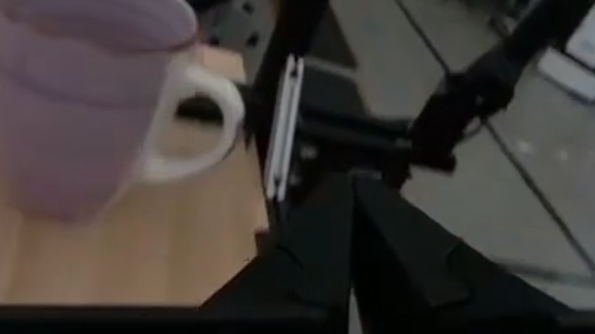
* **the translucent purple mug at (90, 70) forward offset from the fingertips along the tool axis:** 108 millimeters.
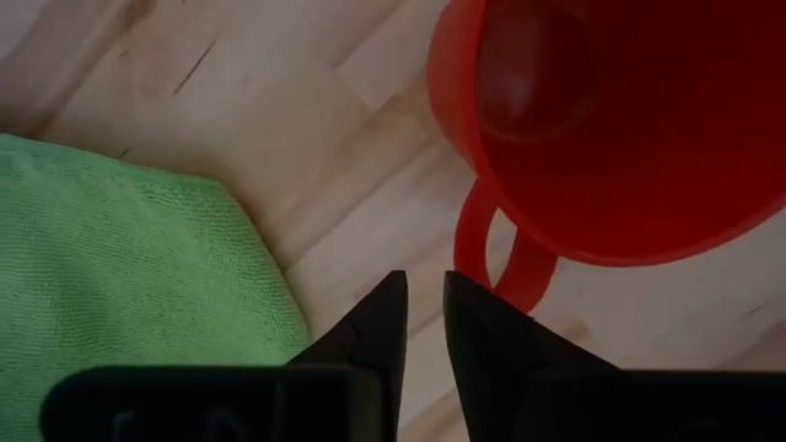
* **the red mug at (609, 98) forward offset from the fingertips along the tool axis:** 61 millimeters.
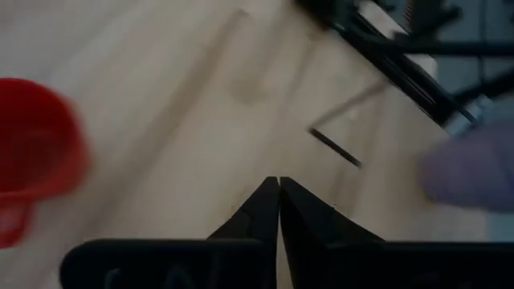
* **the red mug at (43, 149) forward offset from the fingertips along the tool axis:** 142 millimeters.
